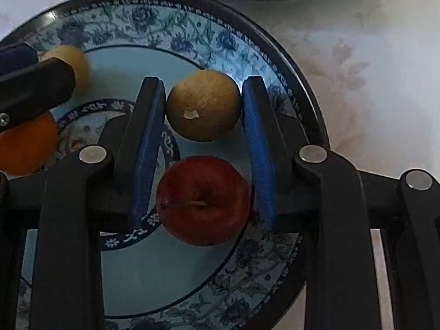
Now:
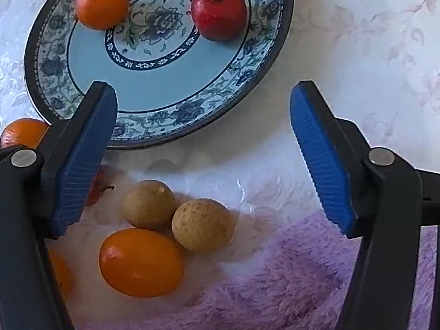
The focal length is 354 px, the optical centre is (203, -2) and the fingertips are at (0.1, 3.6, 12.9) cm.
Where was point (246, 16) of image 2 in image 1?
[245, 210]
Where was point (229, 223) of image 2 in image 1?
out of view
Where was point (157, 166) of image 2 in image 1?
out of view
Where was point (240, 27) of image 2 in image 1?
[234, 229]
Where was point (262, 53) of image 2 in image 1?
[268, 279]
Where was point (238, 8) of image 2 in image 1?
[233, 211]
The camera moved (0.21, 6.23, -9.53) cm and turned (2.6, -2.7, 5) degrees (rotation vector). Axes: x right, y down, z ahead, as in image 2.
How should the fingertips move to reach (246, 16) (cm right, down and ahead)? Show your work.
Match in image 1: (245, 210)
Lens distortion: too large to triangulate
Depth by eye: about 18.6 cm
Right of the camera = (x - centre x) * depth / focal length = (246 - 203) * 18.6 / 354 = 2.3 cm
Down from the camera = (y - centre y) * depth / focal length = (16 - (-2)) * 18.6 / 354 = 0.9 cm
From the fingertips = (right, down, depth) - fingertips = (2.3, 0.9, 18.6) - (0.1, 3.6, 12.9) = (2.2, -2.7, 5.7) cm
Is that point where the fingertips would close? no
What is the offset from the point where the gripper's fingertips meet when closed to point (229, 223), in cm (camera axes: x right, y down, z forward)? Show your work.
Match in image 1: out of view, so can't triangulate
Depth by eye: about 11.9 cm
Right of the camera: about 1.0 cm
Down from the camera: about 8.9 cm
From the fingertips = (right, down, depth) - fingertips = (1.0, 8.9, 11.9) - (0.1, 3.6, 12.9) = (0.9, 5.3, -1.0) cm
Is that point where the fingertips would close? no
